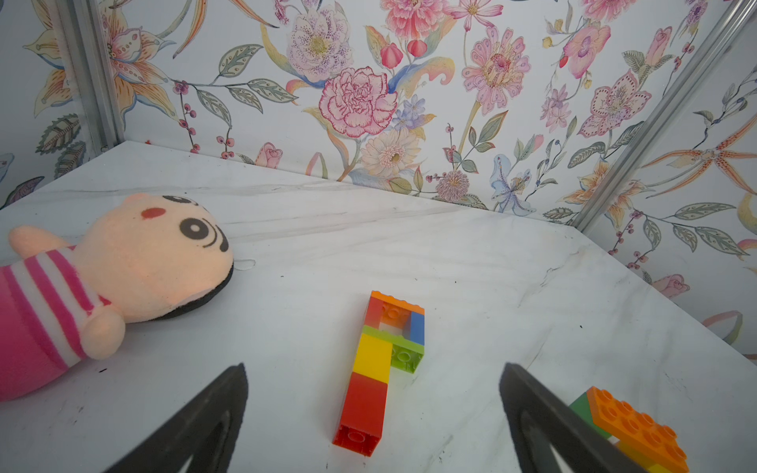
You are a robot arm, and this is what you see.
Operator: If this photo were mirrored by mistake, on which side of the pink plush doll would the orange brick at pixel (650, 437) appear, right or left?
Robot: Left.
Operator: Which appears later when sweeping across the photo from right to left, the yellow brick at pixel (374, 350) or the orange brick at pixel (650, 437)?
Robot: The yellow brick.
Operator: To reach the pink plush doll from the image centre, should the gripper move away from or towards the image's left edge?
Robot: Towards.
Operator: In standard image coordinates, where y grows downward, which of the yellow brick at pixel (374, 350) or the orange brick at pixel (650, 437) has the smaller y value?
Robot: The yellow brick.
